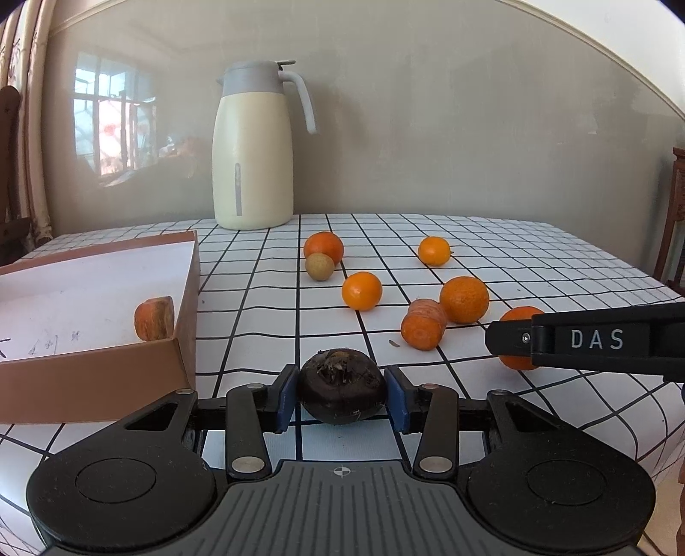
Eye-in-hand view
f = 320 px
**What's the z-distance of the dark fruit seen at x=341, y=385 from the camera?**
12.5 centimetres

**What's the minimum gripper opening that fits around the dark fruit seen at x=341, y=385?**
3.6 centimetres

